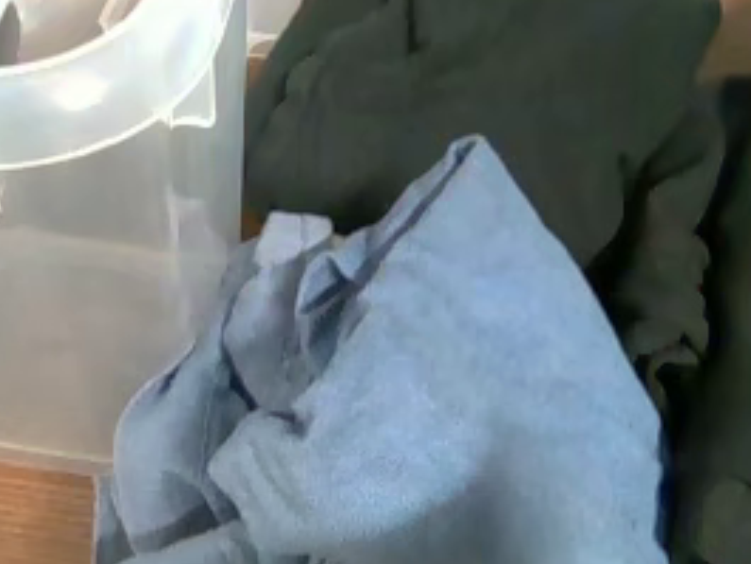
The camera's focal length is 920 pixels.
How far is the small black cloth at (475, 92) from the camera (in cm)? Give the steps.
Real size ≈ 13.5 cm
Opposite edges: (298, 11), (708, 199)
Size in the image = √((708 - 298)² + (199 - 11)²) = 451 px
Distance = focal length · real size / size in the image = 920 · 13.5 / 451 = 27.5 cm
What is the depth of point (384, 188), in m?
0.243
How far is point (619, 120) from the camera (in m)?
0.253
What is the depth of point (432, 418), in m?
0.167
